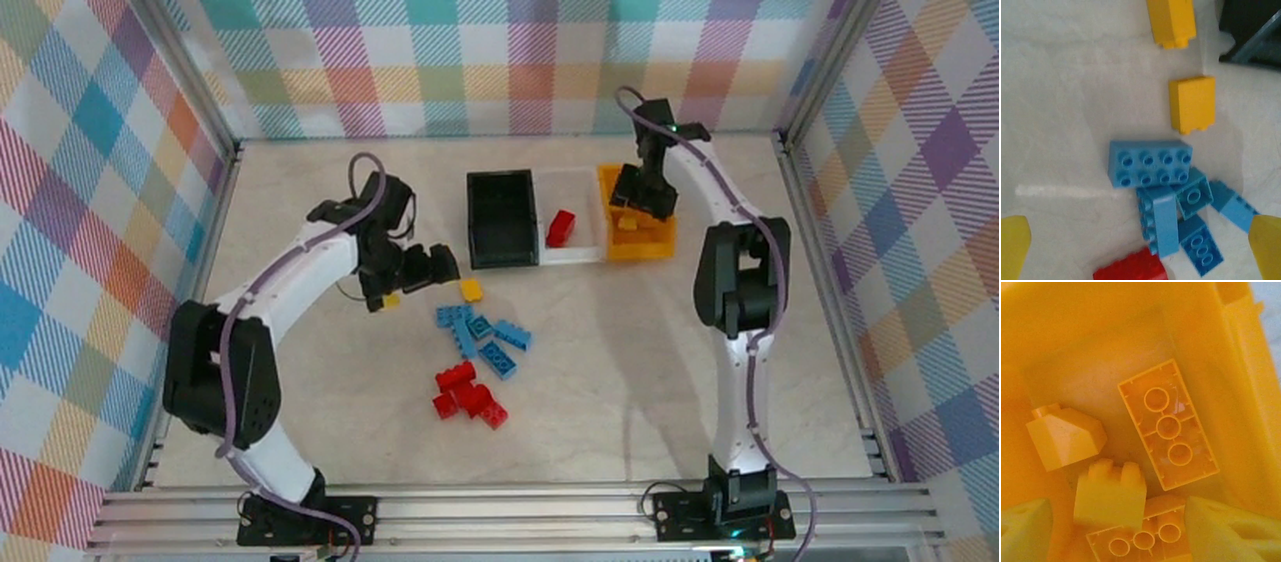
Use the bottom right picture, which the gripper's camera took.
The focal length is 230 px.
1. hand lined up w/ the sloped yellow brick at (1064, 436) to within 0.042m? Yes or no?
Yes
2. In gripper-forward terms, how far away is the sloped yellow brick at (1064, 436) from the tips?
3.0cm
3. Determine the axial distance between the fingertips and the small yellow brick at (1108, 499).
1.9cm
